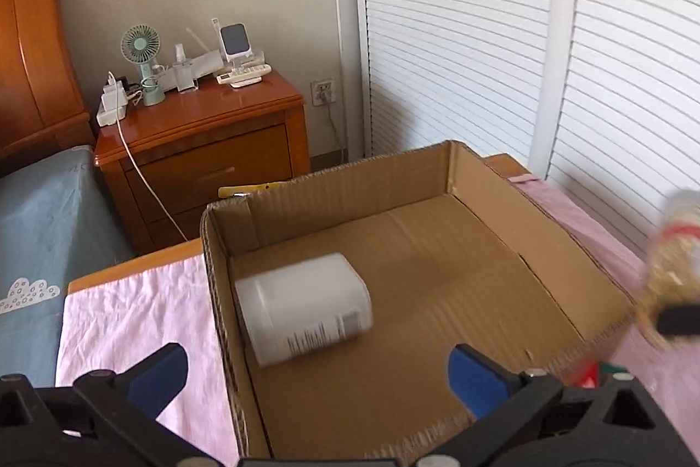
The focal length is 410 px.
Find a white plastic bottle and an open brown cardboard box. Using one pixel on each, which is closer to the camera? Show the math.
White plastic bottle: pixel (304, 308), depth ≈ 26.2 cm
Open brown cardboard box: pixel (433, 266), depth ≈ 33.6 cm
Compare the depths: 26.2 < 33.6
Closer: white plastic bottle
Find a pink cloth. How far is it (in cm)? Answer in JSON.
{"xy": [131, 321], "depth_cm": 33.9}
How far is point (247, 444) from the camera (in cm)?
17.8
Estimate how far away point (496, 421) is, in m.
0.073
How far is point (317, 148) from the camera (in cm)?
142.3
